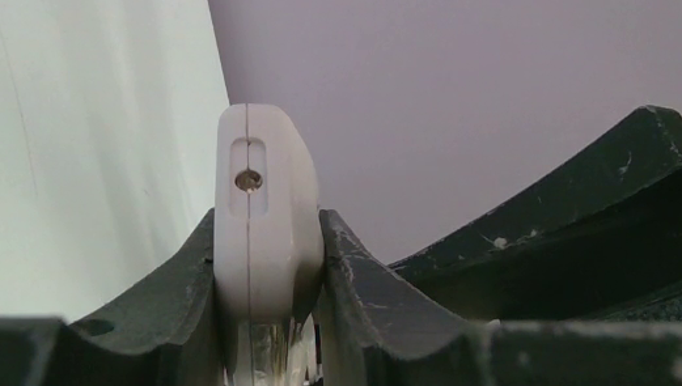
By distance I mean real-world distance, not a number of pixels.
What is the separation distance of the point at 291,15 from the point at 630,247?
672 mm

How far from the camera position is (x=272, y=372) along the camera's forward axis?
0.118 metres

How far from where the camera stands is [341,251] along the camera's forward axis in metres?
0.113

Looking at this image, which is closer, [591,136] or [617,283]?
[617,283]

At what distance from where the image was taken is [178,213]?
1.897ft

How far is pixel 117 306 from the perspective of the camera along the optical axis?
0.084 meters

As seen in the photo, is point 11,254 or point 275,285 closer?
point 275,285

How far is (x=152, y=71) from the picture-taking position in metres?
0.566

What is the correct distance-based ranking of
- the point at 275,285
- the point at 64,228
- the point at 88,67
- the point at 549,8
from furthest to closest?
the point at 549,8, the point at 88,67, the point at 64,228, the point at 275,285

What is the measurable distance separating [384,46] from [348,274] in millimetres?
698

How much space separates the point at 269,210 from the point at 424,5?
699 mm

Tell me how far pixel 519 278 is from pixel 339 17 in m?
0.641

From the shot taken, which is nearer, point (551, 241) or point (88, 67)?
point (551, 241)

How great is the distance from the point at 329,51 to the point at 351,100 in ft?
0.242

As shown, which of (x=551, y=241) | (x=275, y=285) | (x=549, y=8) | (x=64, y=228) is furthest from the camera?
(x=549, y=8)

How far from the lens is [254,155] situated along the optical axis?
113 mm

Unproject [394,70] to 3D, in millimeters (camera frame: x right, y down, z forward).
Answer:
(71, -168, 768)

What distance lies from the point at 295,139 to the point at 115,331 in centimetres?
6.0

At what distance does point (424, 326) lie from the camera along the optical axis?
0.078m

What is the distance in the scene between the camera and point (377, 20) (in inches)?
29.79

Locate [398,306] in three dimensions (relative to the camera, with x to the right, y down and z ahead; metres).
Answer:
(0.008, 0.017, 0.087)

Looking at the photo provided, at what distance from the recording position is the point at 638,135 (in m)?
0.156

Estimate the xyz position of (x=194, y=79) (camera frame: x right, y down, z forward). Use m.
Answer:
(-0.182, -0.141, 0.675)
